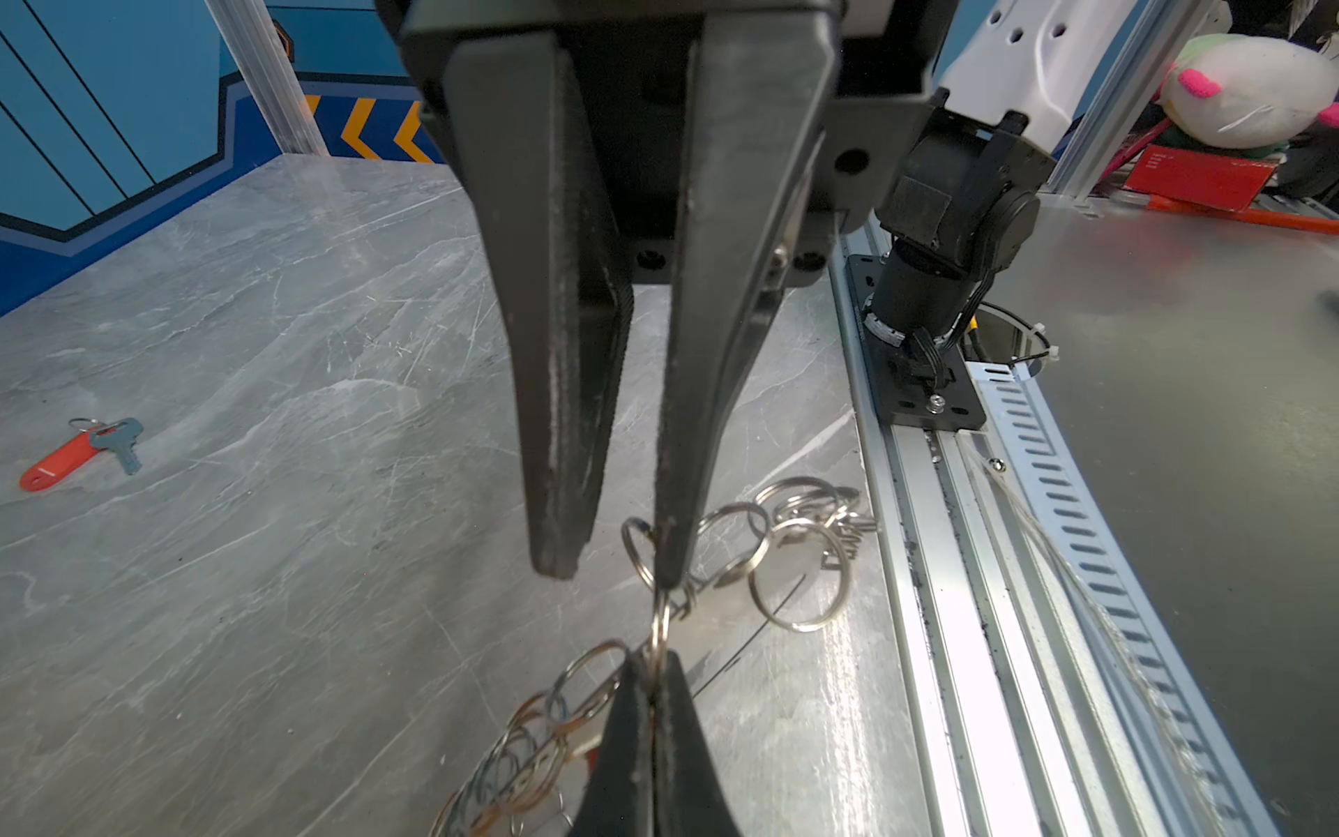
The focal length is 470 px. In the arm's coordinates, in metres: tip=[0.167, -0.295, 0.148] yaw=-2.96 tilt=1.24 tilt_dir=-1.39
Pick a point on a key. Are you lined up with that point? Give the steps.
Key: at (114, 440)
Going straight down, the gripper lands at: (648, 681)
Gap right in the picture: about -0.352 m
Gap up in the picture: about 0.177 m
Picture right, in the arm's axes = (cos(yaw), sin(yaw)) = (cos(-2.96), sin(-2.96)) = (-0.984, -0.181)
Picture up, in the arm's axes = (-sin(yaw), cos(yaw)) = (0.181, -0.984)
Move = gap right * picture right + gap up * picture up = -0.352 * (-0.984, -0.181) + 0.177 * (0.181, -0.984) = (0.378, -0.110) m
Target = tip + move = (0.167, -0.295) + (0.378, -0.110) = (0.545, -0.405) m
Distance to move = sqrt(0.378^2 + (-0.110)^2) = 0.394 m
Lined up (within 0.02 m)? 0.394 >= 0.02, so no
